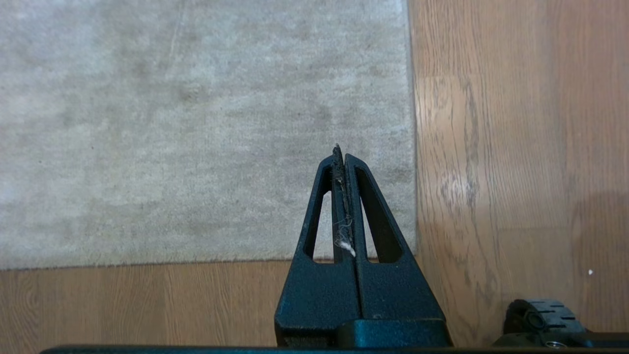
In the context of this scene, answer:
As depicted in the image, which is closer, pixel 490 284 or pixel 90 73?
pixel 490 284

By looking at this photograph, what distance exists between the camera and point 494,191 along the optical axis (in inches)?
23.42

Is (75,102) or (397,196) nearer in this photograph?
(397,196)

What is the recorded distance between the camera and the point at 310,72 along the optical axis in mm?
618

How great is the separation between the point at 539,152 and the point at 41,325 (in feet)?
3.37

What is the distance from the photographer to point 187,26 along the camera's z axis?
0.64 meters

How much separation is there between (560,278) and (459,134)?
1.051 ft

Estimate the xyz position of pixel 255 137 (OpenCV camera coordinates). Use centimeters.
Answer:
(-11.7, -8.8, 61.6)

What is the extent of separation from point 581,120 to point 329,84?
479 millimetres

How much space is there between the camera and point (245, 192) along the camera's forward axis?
0.61 meters

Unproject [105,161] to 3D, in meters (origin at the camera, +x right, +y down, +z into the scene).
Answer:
(-0.421, -0.044, 0.633)

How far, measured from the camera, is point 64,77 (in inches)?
25.44

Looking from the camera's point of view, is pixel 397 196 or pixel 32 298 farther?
pixel 32 298

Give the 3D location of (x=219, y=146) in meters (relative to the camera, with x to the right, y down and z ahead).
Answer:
(-0.187, -0.071, 0.619)

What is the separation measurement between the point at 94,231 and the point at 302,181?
0.43 metres

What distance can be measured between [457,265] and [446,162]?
0.19 m

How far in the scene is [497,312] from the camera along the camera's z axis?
58.2 cm

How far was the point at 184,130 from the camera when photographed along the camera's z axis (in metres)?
0.62

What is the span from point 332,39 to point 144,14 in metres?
0.39

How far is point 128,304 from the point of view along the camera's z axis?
2.039 feet

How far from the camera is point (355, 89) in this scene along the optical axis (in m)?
0.61
